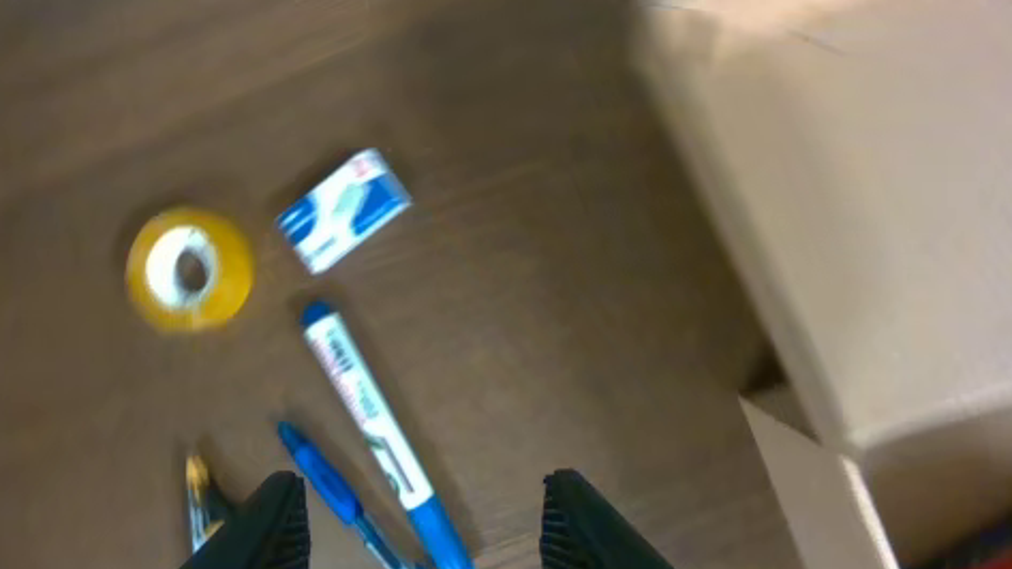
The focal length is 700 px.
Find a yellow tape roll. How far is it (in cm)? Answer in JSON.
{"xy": [191, 255], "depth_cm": 34.0}
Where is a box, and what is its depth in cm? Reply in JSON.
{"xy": [876, 63], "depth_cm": 22.2}
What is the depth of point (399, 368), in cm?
32.4
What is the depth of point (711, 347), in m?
0.302
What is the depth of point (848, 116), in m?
0.220
